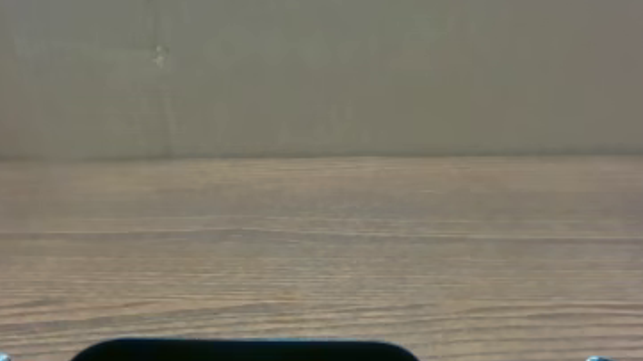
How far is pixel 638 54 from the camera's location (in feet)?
1.936

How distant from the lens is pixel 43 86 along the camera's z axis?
1.984ft

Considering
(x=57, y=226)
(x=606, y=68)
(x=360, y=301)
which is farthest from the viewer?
(x=606, y=68)

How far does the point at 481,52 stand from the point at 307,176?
21.6 cm

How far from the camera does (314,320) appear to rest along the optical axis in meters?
0.389

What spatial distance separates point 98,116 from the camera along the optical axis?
2.038ft

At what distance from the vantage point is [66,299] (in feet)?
1.352

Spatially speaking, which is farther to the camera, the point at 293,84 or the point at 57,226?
the point at 293,84

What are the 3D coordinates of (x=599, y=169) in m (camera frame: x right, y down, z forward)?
(0.279, -0.011, 0.594)

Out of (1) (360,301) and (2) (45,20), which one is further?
(2) (45,20)

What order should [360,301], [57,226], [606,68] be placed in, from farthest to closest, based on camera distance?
[606,68]
[57,226]
[360,301]

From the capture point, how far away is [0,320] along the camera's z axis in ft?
1.286

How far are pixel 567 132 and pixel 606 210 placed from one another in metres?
0.138

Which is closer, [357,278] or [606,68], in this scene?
[357,278]

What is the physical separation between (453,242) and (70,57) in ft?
1.398

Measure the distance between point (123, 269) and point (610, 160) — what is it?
0.495 metres

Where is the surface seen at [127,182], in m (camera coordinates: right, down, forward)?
(-0.201, 0.002, 0.587)

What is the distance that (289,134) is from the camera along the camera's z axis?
632 millimetres

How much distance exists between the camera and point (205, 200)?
0.551m

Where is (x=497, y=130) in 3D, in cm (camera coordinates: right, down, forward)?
(18.8, -5.4, 62.9)

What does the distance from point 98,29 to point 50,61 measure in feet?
0.219

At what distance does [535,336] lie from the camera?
372mm

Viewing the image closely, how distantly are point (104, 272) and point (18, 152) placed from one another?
0.288 meters
